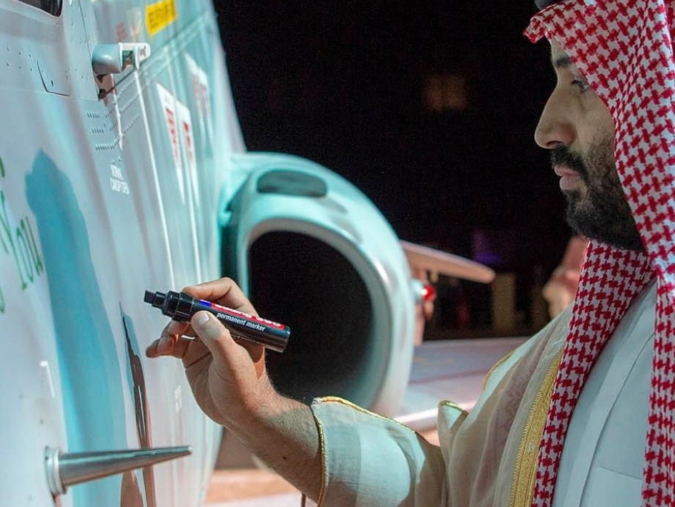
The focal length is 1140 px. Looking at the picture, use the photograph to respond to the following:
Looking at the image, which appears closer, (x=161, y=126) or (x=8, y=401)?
(x=8, y=401)

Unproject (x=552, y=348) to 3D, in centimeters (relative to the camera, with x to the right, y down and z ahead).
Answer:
(32, 14, 171)

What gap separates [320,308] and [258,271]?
27cm

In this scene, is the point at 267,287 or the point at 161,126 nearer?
the point at 161,126

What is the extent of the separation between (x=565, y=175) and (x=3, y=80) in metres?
0.79

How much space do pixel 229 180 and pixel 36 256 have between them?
2.64 meters

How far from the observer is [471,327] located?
46.3 ft

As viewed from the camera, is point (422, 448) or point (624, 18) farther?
point (422, 448)

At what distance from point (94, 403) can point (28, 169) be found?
0.27 metres

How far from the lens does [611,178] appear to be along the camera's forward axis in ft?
5.11

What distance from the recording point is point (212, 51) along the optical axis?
4396mm

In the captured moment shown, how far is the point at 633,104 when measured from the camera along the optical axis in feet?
4.75

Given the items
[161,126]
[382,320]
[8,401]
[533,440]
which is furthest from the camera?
[382,320]

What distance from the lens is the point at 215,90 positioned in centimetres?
426

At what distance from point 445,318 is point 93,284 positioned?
1283 centimetres

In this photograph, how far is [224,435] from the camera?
168 inches

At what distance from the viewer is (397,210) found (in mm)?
12990

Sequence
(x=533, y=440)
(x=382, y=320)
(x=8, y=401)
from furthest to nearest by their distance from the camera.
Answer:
1. (x=382, y=320)
2. (x=533, y=440)
3. (x=8, y=401)

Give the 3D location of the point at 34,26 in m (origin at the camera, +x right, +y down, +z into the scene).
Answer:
(-0.38, -0.29, 1.43)

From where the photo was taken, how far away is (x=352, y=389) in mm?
3450

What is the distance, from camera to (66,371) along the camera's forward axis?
46.6 inches

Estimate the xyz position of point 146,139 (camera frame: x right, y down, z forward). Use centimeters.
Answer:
(-35, -21, 205)

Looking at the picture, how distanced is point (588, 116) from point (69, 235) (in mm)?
736
